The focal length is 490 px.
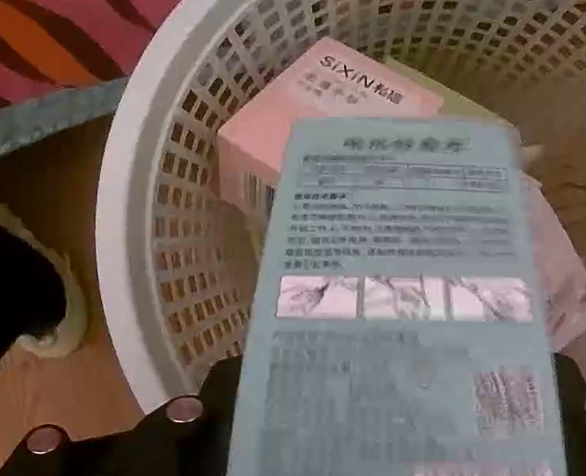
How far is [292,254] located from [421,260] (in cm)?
2.6

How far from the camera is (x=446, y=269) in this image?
8.9 centimetres

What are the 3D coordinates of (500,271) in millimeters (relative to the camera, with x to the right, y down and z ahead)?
(39, 7, 87)

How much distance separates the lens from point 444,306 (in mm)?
84

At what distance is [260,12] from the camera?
0.162 m

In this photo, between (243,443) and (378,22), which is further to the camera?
(378,22)

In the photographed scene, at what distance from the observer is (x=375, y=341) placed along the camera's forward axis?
0.083 metres

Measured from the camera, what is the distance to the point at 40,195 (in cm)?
38.2

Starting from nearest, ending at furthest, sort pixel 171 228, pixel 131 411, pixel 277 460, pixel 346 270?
pixel 277 460
pixel 346 270
pixel 171 228
pixel 131 411

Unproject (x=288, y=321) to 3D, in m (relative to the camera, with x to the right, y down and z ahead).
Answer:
(-0.001, 0.015, 0.089)

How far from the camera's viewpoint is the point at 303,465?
0.236 feet

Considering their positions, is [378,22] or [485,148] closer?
[485,148]

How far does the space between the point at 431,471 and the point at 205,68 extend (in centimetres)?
14.3

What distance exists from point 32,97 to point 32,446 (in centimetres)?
20.6

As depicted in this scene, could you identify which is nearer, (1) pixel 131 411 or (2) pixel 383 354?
(2) pixel 383 354

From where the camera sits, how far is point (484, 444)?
0.068 m

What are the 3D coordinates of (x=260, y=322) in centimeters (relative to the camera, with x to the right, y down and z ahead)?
(-0.6, 1.6, 9.0)

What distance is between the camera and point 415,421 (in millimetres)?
73

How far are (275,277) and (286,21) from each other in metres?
0.118

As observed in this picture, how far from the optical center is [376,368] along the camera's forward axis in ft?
0.263

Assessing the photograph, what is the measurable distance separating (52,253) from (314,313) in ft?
1.140

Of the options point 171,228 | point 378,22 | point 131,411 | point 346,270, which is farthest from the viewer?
point 131,411

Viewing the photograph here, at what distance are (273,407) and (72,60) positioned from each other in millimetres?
196
